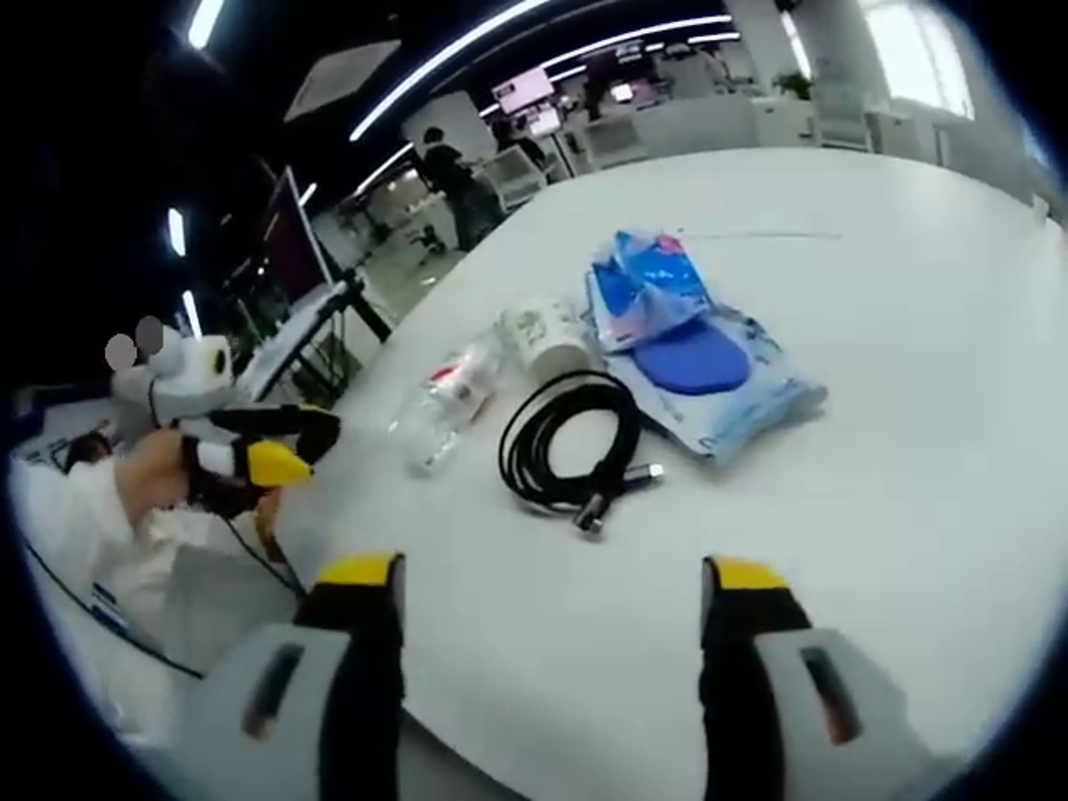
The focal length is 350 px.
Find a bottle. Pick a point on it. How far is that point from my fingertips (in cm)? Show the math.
Where the fingertips would meet: pixel (579, 547), depth ≈ 12.8 cm
Bottle: pixel (451, 399), depth ≈ 30.5 cm
Forward = object depth - fingertip depth = 30.5 - 12.8 = 17.7 cm
Right of the fingertips ≈ -10.0 cm
Down from the fingertips ≈ -6.0 cm
Total distance = sqrt(forward^2 + right^2 + down^2) = sqrt(17.7^2 + (-10.0)^2 + (-6.0)^2) = 21.2 cm
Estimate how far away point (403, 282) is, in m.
4.112
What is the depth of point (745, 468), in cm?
19.0
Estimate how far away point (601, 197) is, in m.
0.675
